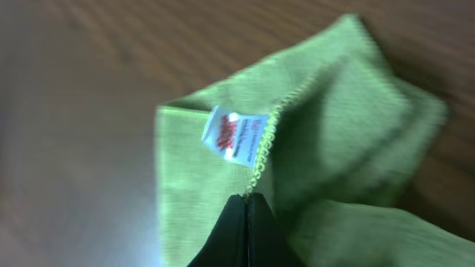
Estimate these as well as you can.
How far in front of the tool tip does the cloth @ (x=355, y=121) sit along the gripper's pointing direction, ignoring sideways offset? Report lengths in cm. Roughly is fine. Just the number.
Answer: 7
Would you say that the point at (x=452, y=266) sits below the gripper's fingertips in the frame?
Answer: yes
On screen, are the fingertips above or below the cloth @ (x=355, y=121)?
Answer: below
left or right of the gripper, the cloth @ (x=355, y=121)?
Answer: right
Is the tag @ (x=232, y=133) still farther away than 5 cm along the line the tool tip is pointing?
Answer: yes
